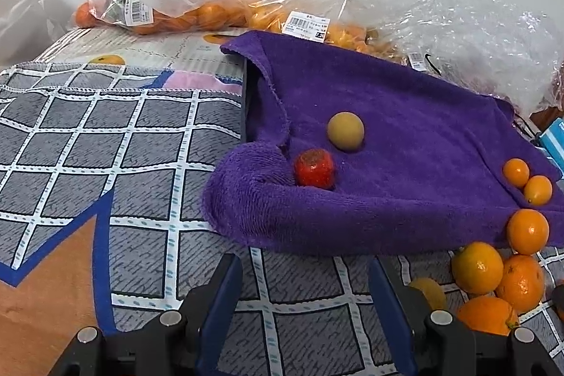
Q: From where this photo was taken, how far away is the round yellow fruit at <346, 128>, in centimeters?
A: 20 cm
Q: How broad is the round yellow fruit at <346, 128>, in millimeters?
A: 25 mm
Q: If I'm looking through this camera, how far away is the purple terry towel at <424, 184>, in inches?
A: 8 in
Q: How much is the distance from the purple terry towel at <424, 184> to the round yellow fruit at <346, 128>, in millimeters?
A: 75 mm
